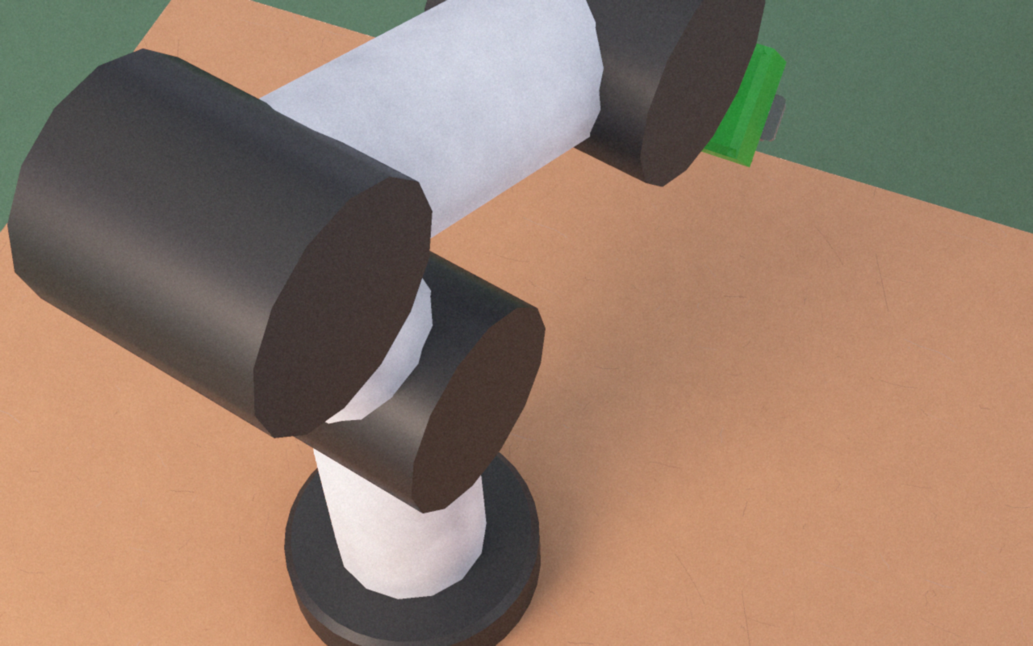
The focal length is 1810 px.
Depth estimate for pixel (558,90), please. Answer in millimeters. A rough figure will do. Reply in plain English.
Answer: 696 millimeters.
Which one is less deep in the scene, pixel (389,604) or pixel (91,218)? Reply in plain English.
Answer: It looks like pixel (91,218) is nearer.
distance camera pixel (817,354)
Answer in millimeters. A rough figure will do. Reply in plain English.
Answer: Maybe 1016 millimeters.
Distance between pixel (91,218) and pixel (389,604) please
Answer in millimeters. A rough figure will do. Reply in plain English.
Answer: Looks like 358 millimeters.
